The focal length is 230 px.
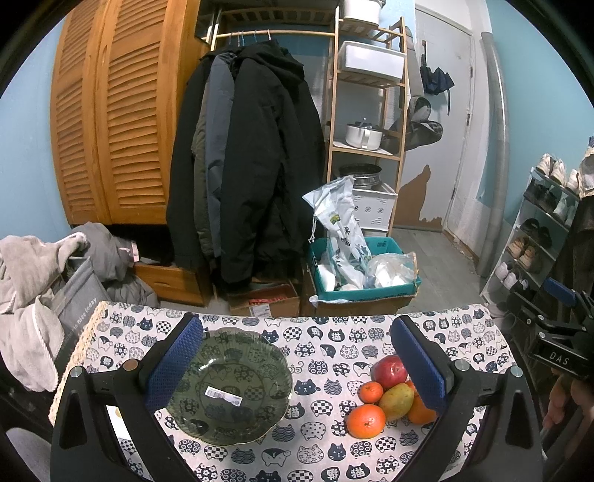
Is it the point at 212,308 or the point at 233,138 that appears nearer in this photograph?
the point at 233,138

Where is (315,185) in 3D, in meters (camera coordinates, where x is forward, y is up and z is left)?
(0.715, 0.210, -0.065)

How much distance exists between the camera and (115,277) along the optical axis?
664mm

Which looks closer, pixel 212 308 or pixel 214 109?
pixel 214 109

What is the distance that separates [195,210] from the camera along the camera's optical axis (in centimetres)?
62.6

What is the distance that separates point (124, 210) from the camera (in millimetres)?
704

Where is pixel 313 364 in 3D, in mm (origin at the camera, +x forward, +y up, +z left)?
(405, -222, -35)

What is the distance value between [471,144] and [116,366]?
2381 mm

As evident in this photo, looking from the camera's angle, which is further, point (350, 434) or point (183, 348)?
point (350, 434)

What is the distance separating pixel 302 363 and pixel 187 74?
866 millimetres

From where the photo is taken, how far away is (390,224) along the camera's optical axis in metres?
0.893

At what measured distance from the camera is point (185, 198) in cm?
61.4

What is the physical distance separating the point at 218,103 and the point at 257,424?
759mm

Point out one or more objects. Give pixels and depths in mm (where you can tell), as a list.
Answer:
- green glass bowl [230,386]
- wooden shelf [378,153]: 786 mm
- laundry bag [81,303]
- fruit [386,393]: 330 mm
- cat-print tablecloth [316,456]

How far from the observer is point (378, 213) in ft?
2.828

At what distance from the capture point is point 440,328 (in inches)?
19.25

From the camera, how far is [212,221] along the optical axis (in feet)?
2.073

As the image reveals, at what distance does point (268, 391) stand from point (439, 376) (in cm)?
39.2
